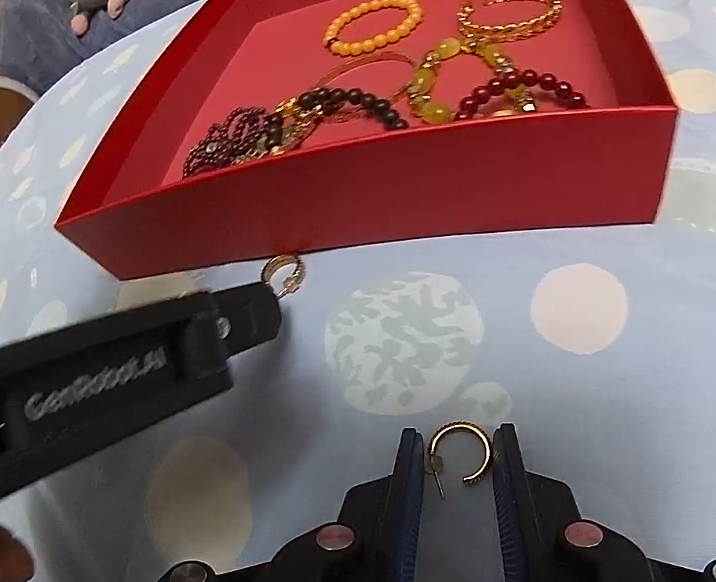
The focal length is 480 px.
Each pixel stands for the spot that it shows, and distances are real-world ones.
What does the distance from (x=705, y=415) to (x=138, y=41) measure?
62.0 centimetres

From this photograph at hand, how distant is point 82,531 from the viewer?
6.29 inches

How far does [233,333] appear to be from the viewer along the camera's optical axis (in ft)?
0.438

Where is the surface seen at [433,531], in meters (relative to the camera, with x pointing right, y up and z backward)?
(0.018, -0.063, -0.116)

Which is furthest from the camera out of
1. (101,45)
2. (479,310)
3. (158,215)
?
(101,45)

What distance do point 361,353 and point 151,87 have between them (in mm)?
204

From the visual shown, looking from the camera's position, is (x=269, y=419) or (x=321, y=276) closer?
(x=269, y=419)

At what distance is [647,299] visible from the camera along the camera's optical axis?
12.6 cm

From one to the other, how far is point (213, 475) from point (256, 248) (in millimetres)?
85

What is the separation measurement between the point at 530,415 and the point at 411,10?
9.73 inches

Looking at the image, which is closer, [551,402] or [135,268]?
[551,402]

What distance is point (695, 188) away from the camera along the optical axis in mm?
138

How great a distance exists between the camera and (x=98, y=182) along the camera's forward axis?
21.2 cm

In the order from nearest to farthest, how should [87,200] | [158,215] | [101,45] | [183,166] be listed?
[158,215] < [87,200] < [183,166] < [101,45]

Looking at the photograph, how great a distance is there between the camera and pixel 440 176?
5.58 inches

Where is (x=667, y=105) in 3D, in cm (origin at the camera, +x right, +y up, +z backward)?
(8.1, 5.3, -10.6)

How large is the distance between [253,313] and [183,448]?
0.199 ft

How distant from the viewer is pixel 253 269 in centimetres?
19.2

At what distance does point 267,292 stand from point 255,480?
5.9cm

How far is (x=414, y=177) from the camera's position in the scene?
0.144 m

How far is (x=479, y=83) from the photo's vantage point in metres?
0.205

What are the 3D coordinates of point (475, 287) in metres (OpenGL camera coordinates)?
(0.037, 0.001, -0.150)

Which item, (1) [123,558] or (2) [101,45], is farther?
(2) [101,45]
